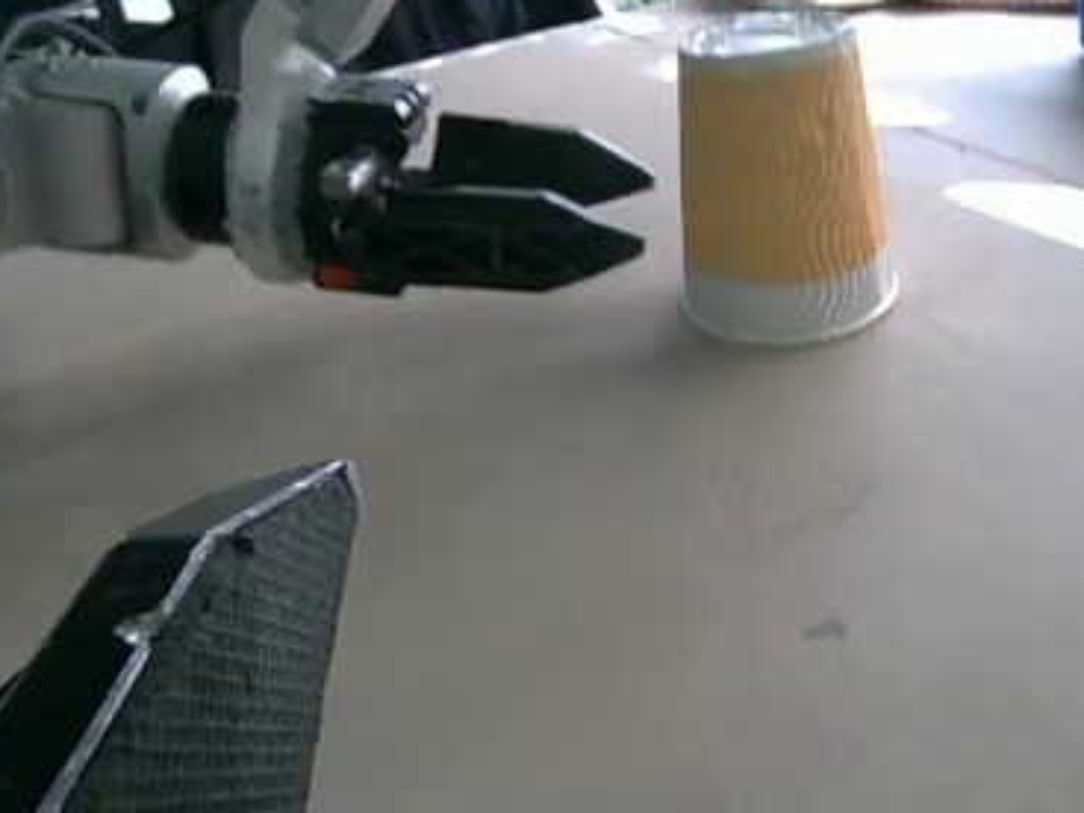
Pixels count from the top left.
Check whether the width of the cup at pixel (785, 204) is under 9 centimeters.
Yes.
